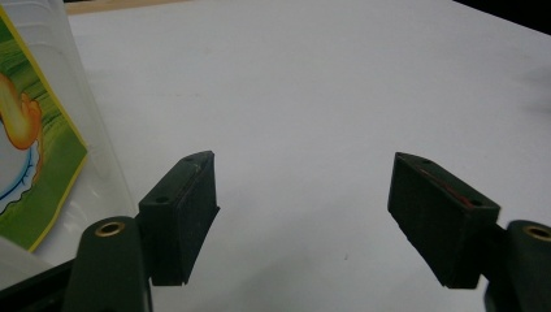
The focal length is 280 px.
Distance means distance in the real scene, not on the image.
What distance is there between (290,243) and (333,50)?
8.57 inches

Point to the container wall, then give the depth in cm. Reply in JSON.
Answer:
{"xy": [91, 130], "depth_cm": 17.6}

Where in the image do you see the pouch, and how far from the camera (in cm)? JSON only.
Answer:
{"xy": [33, 142], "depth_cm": 11.5}

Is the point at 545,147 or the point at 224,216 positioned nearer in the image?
the point at 224,216

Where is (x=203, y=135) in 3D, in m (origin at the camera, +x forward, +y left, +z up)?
(0.186, 0.048, 0.013)

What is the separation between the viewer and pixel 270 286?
0.411 feet

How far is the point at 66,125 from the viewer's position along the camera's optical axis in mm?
139

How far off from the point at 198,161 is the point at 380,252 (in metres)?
0.10

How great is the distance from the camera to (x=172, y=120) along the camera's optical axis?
0.19m

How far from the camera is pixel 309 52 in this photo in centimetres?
28.0

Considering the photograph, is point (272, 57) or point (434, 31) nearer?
point (272, 57)

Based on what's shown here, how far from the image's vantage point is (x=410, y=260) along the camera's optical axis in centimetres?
13.9

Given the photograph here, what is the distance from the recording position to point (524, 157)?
0.657 feet

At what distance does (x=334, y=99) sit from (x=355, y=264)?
0.14 m

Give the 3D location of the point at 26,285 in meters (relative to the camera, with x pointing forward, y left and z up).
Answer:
(0.058, 0.051, -0.026)

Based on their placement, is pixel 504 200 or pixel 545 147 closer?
pixel 504 200

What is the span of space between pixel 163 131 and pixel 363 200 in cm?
13.3

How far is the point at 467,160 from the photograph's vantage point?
0.19 m

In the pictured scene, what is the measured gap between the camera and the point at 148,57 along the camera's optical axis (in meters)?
0.25
